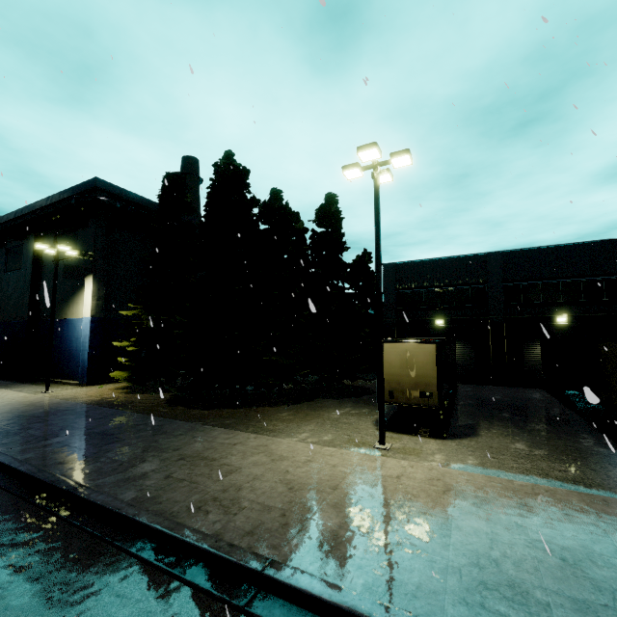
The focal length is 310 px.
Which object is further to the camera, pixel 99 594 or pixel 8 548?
pixel 8 548

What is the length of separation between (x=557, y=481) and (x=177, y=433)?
11.7m

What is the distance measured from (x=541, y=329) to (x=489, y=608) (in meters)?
23.5

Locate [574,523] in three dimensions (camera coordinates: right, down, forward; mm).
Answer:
(5011, 4065, 5820)

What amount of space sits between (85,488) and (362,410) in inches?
453

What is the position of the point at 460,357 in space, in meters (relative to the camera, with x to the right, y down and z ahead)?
(12.10, 3.88, 24.59)

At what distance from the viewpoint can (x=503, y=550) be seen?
16.7 ft

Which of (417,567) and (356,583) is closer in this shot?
(356,583)

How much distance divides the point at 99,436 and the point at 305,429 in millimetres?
7448

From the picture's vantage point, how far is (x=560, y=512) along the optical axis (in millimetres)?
6203

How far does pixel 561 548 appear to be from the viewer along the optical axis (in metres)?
5.16

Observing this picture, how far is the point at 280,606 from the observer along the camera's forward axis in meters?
4.27

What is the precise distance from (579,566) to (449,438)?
661 cm

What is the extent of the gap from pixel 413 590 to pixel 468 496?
3.29m

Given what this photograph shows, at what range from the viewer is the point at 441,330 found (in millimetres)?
25406

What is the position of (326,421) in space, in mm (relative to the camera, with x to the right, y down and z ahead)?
(776, 4928, 13422)

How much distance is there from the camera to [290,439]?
36.6 ft

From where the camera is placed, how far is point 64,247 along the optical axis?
21.0 m

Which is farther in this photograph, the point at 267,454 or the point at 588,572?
the point at 267,454

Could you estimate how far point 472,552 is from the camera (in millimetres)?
5051

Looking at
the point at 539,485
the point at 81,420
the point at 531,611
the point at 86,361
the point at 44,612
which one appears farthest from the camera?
the point at 86,361

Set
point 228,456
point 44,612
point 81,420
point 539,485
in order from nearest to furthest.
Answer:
point 44,612
point 539,485
point 228,456
point 81,420

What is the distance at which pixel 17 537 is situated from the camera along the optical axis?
5883mm
